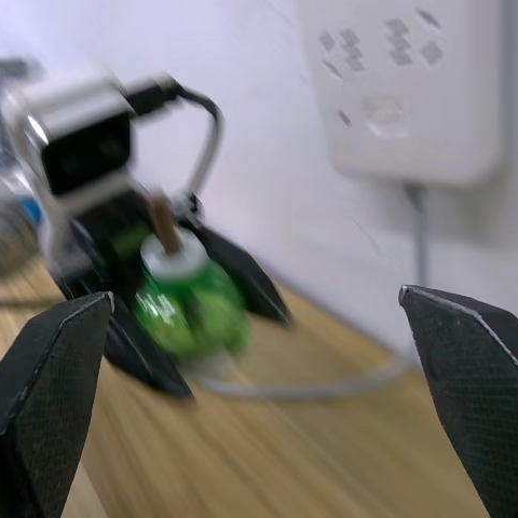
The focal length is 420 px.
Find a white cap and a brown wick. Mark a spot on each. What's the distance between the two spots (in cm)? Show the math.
White cap: at (187, 263), depth ≈ 15.7 cm
Brown wick: at (161, 209), depth ≈ 15.2 cm
Gap across the image ≈ 2.1 cm
Depth gap = 15.7 − 15.2 = 0.5 cm
Straight-line distance = √(gap across the image² + depth gap²) = √(2.1² + 0.5²) = 2.2 cm
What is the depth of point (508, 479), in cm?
6.6
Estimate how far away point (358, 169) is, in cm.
22.9
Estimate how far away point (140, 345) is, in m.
0.157
